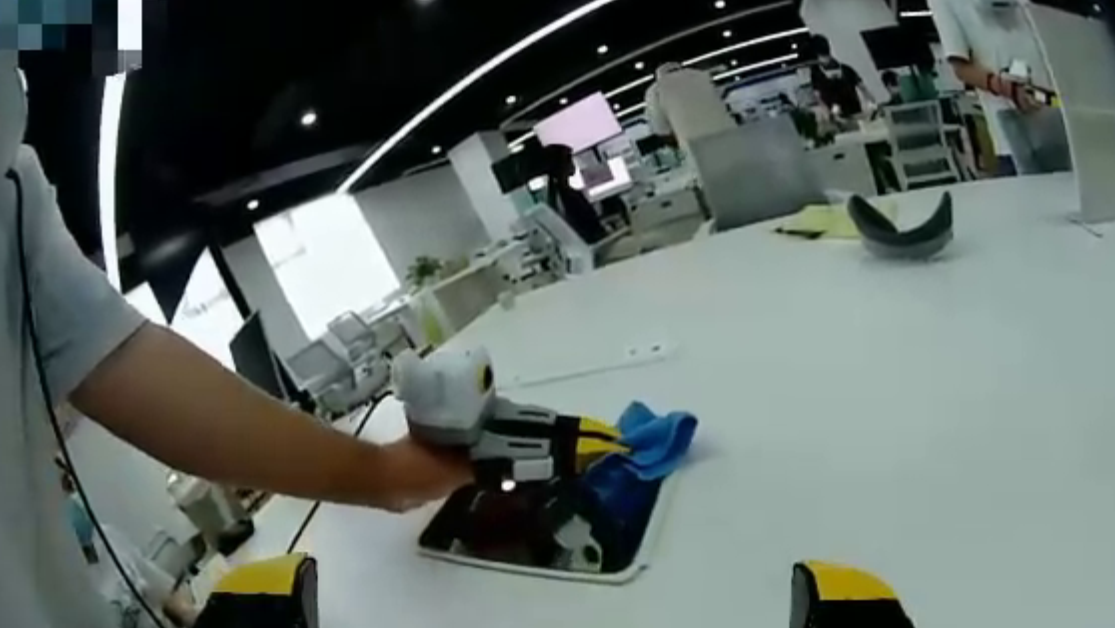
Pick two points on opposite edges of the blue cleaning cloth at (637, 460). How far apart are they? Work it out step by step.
Real span: about 8.8 cm
Endpoints: (608, 509), (666, 414)
Apparent span = sqrt((666 - 608)^2 + (509 - 414)^2) = 111 px
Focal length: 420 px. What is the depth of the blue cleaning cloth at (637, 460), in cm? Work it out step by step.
Depth = focal length * real span / apparent span = 420 * 8.8 / 111 = 33.3 cm
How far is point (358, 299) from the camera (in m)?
4.893
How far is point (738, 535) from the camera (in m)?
0.232
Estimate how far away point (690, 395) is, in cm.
39.8
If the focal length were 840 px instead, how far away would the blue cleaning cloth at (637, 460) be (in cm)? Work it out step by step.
Depth = focal length * real span / apparent span = 840 * 8.8 / 111 = 66.6 cm
